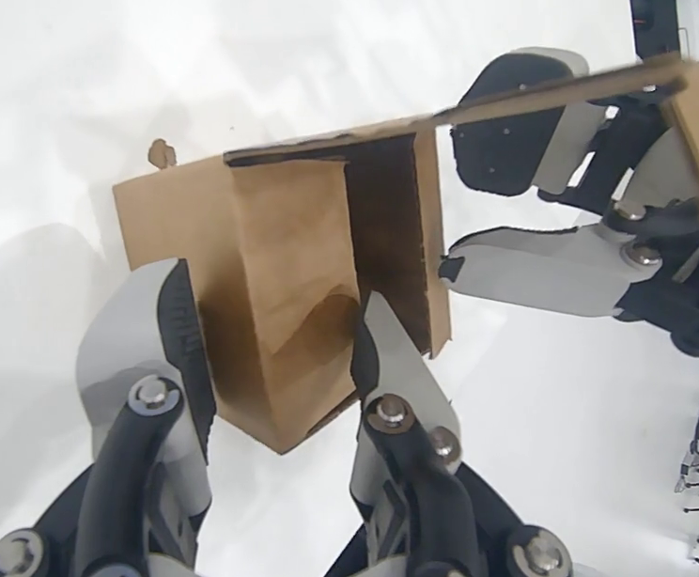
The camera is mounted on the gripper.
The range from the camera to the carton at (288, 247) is 4.7in.
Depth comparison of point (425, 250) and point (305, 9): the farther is point (305, 9).
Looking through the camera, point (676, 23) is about 76.8in away.
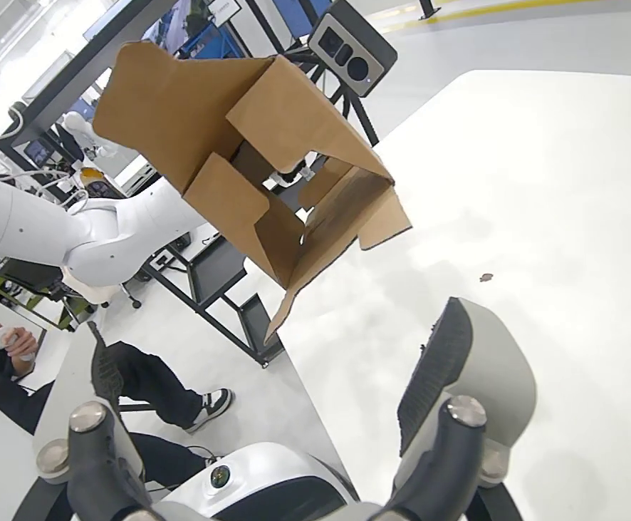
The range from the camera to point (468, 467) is 2.6in.
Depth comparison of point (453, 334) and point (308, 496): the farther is point (308, 496).
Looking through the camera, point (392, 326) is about 16.3in away.
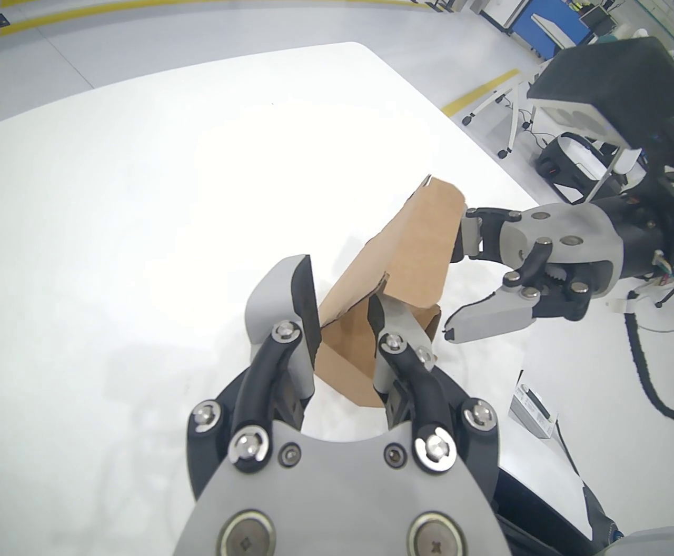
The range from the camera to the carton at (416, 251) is 4.1in.
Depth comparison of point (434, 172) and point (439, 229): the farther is point (434, 172).
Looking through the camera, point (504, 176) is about 19.6in away.
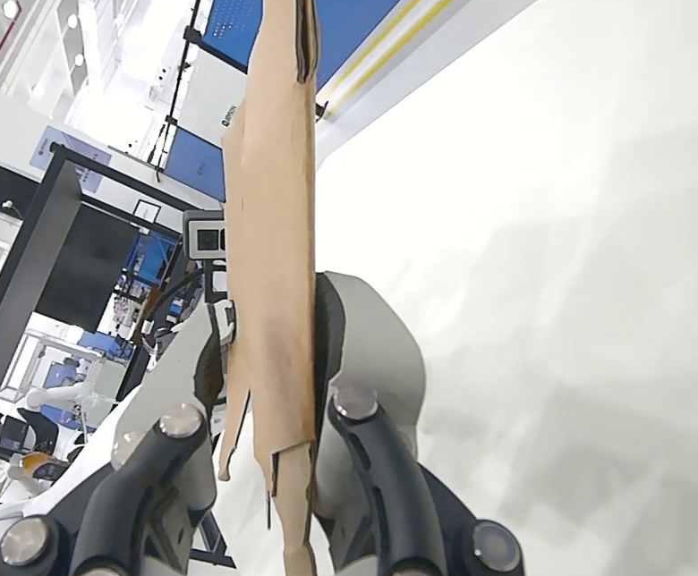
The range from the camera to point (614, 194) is 10.1in.
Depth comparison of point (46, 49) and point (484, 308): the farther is point (46, 49).
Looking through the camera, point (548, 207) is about 11.5in away.
